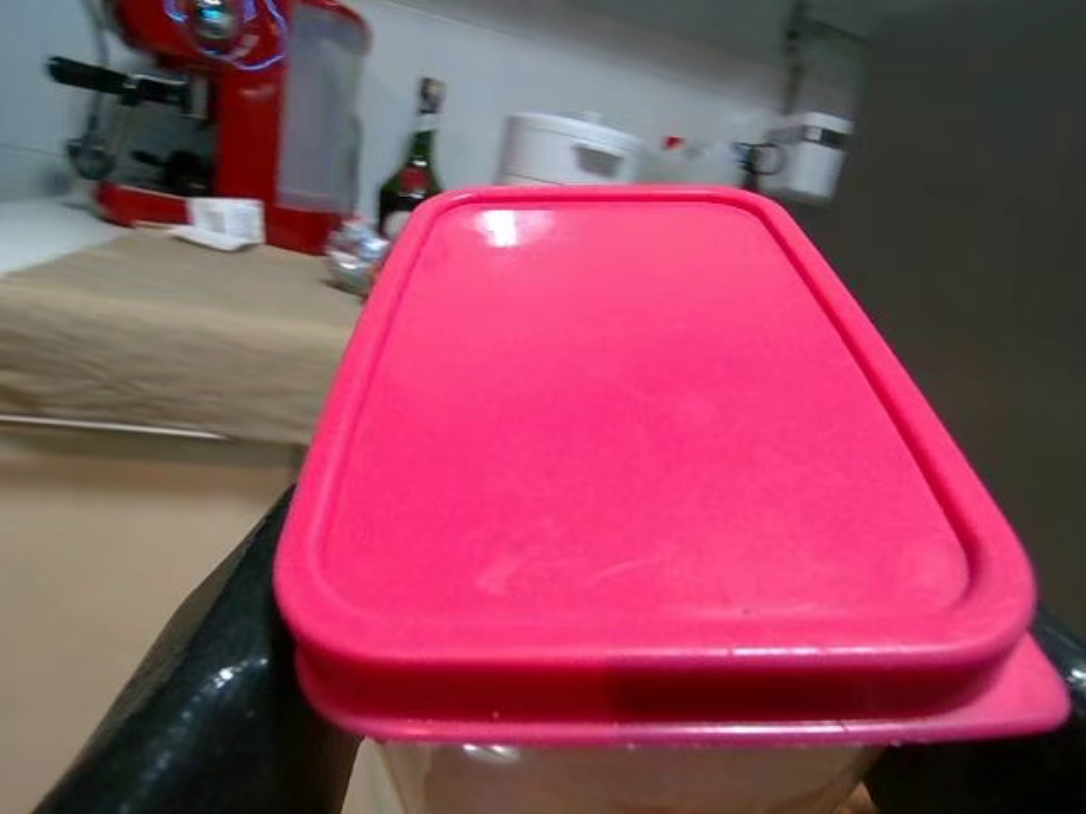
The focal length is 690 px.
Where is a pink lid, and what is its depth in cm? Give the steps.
Position in the image: (645, 441)
Opposite edges: (306, 464), (968, 464)
Size in the image = 968 - 306 = 662 px
Actual size: about 5.9 cm
Distance from the camera = focal length * actual size / size in the image = 690 * 5.9 / 662 = 6.1 cm
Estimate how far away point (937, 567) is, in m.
0.056
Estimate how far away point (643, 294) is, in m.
0.082
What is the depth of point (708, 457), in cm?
6.4
